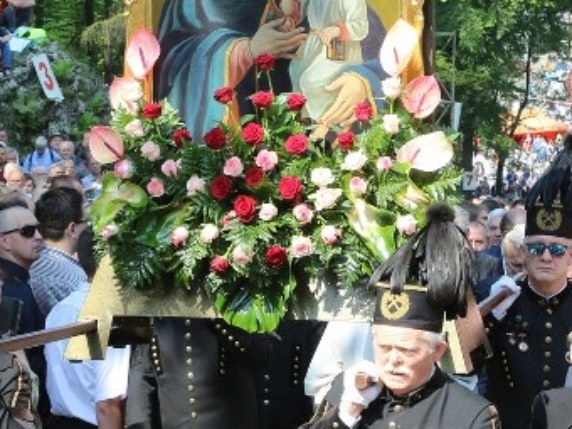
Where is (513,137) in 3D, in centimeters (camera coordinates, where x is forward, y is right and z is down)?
(5110, 597, -203)

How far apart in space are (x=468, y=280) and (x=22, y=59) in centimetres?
2575

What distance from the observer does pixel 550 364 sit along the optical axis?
8.55m

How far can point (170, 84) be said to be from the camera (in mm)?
9071

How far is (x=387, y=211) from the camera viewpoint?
779cm

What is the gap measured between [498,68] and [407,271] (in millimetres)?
38576

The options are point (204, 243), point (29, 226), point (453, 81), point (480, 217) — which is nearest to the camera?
point (204, 243)

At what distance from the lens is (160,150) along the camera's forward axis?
8164mm

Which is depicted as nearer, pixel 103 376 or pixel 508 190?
pixel 103 376

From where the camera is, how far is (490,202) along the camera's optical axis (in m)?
16.3

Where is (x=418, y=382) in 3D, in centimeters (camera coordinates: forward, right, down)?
(622, 42, 54)

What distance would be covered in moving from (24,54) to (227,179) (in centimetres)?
2420

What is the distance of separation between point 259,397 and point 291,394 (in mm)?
349

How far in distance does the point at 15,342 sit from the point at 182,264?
1007 mm

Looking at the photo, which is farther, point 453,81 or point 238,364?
point 453,81

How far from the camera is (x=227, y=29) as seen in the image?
9.15 meters

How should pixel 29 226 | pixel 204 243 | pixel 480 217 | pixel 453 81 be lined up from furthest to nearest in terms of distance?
pixel 453 81
pixel 480 217
pixel 29 226
pixel 204 243

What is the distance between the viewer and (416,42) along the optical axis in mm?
8575

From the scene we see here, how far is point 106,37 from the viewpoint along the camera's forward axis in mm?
38498

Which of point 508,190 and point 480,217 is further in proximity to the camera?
point 508,190

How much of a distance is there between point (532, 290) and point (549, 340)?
0.95 feet

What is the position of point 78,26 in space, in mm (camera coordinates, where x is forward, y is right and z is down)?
(47713, -5147, -4672)

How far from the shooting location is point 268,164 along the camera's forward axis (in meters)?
8.02
